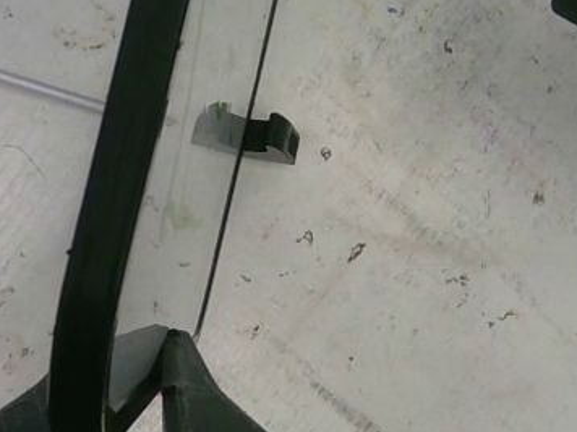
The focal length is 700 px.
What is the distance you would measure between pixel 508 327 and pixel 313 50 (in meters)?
0.15

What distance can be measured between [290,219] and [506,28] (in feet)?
0.44

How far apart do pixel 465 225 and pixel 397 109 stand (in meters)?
0.06

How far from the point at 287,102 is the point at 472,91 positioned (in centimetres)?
8.7

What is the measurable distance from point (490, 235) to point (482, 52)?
81 millimetres

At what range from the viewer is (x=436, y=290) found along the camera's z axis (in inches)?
12.68

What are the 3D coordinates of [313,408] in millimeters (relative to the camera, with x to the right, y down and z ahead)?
(10, 82, 298)

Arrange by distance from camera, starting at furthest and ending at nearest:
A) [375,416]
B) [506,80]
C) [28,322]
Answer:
[506,80], [375,416], [28,322]

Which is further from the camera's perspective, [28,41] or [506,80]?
[506,80]

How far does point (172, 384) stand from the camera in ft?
0.35

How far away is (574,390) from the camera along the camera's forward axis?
34.7 cm

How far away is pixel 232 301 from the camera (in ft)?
0.94

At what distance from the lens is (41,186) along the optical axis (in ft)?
0.85

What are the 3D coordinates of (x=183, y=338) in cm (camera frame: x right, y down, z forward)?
(-2.0, 2.4, 13.3)

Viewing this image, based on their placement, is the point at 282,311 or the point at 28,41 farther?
the point at 282,311

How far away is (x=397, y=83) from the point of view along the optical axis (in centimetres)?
31.9

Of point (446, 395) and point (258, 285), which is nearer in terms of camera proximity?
point (258, 285)

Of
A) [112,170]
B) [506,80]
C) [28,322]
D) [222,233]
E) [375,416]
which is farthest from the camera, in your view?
[506,80]

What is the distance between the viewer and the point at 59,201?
0.26m

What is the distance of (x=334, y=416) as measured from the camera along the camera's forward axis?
30.2 cm

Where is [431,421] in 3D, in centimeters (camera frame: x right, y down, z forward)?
(6.2, 9.1, 31.9)

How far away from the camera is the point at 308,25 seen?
0.999 feet

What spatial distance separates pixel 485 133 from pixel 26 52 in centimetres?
20.1
